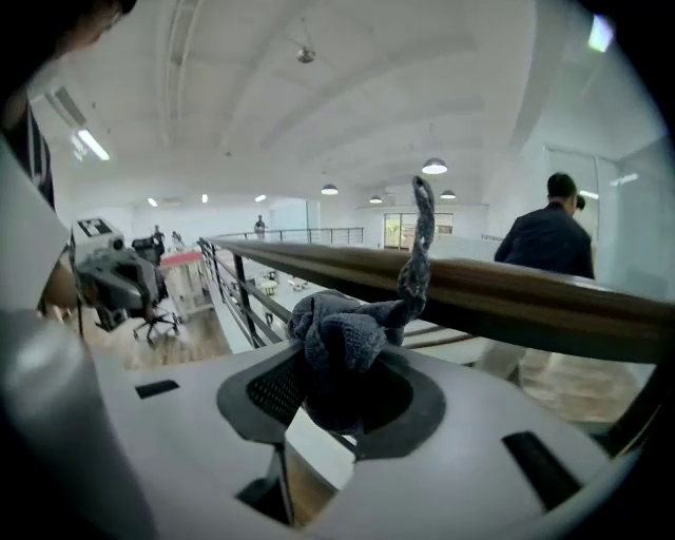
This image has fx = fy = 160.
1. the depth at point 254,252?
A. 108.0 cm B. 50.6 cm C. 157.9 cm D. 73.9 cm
B
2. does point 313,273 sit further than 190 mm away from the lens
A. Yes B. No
A
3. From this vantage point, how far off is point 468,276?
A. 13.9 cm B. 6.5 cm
A
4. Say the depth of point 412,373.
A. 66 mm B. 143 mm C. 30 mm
A
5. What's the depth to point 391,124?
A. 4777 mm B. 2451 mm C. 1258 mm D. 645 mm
B
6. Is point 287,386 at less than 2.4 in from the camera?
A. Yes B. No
B
